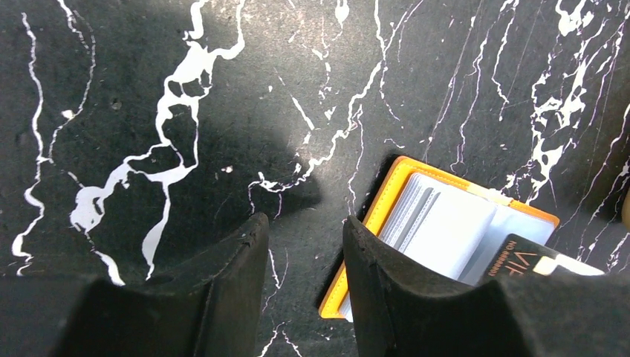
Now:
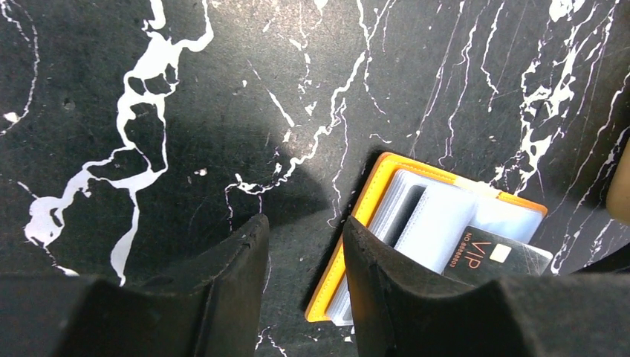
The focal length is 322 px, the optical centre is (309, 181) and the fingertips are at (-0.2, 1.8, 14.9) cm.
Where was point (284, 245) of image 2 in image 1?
[301, 242]
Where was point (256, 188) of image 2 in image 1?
[277, 186]
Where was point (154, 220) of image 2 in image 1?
[182, 212]
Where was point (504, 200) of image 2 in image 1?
[515, 208]
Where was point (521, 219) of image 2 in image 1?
[533, 229]
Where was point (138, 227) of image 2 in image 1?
[168, 218]
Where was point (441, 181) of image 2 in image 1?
[455, 187]
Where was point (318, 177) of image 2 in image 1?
[334, 178]
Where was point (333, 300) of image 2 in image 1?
[346, 298]
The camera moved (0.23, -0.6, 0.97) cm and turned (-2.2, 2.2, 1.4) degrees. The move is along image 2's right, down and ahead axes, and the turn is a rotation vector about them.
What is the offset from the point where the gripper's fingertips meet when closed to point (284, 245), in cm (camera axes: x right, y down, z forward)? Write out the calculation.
Match in image 1: (301, 242)
Lens distortion: small
With the camera's turn undone = (301, 242) rotated by (2.2, -2.2, -1.4) degrees = (290, 230)
Shift in y = 230 - 245 = -15 px
Pixels from centre = 230 - 181 = 49 px
Depth = (focal length * move down - pixels from centre * move ahead) / shift = (322 * (-0.6) - 49 * 0.97) / (-15) = (-193.2 - 47.53) / (-15) = -240.73 / (-15) = 16.0 cm
Right of the camera = (x - centre x) * depth / focal length = (284 - 309) * 16.0 / 322 = -1.2 cm
Down from the camera = (y - centre y) * depth / focal length = (245 - 181) * 16.0 / 322 = 3.2 cm
Offset = (right, down, depth) - fingertips = (-1.2, 3.2, 16.0) - (-0.2, 1.8, 14.9) = (-1.0, 1.4, 1.1) cm
Would closing now pinch that exact spot? maybe
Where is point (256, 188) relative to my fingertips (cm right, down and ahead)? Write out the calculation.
Match in image 1: (277, 186)
Lens distortion: small
With the camera's turn undone = (277, 186) rotated by (2.2, -2.2, -1.4) degrees = (264, 175)
Shift in y = 175 - 188 = -13 px
Pixels from centre = 175 - 181 = -6 px
Depth = (focal length * move down - pixels from centre * move ahead) / shift = (322 * (-0.6) - (-6) * 0.97) / (-13) = (-193.2 - (-5.82)) / (-13) = -187.38 / (-13) = 14.4 cm
Right of the camera = (x - centre x) * depth / focal length = (256 - 309) * 14.4 / 322 = -2.4 cm
Down from the camera = (y - centre y) * depth / focal length = (188 - 181) * 14.4 / 322 = 0.3 cm
Offset = (right, down, depth) - fingertips = (-2.4, 0.3, 14.4) - (-0.2, 1.8, 14.9) = (-2.2, -1.5, -0.5) cm
Would closing now pinch that exact spot? maybe
